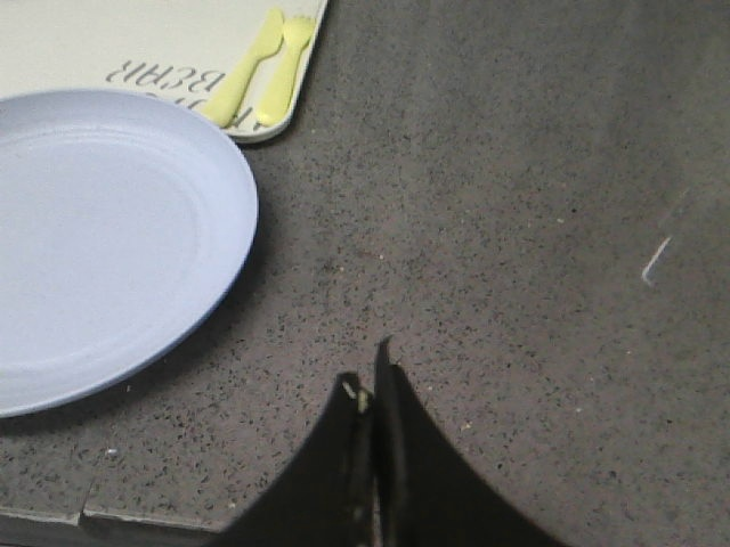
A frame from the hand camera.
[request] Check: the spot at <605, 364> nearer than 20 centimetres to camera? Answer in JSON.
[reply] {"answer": false}
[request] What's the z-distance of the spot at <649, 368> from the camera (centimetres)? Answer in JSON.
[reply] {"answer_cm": 30.0}
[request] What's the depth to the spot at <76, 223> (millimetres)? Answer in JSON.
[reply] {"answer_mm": 332}
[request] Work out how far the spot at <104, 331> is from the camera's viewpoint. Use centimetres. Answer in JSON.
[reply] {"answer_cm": 28.8}
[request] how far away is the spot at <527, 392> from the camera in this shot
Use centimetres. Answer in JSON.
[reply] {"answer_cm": 28.6}
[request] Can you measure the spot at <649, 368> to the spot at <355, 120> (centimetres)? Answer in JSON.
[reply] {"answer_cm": 25.1}
